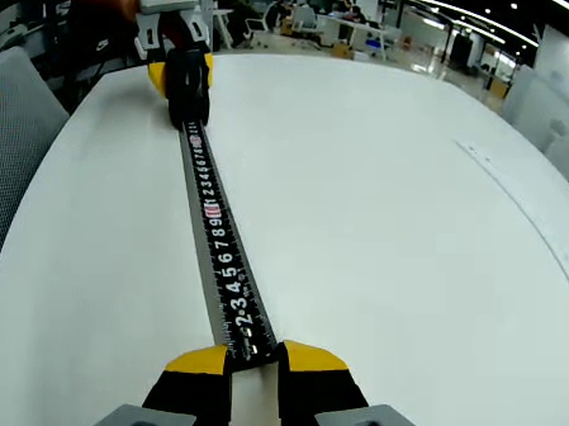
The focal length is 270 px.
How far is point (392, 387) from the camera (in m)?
0.11
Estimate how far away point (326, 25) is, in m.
3.82
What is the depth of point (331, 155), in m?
0.26
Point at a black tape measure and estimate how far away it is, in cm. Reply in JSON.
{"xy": [249, 335], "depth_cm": 11.6}
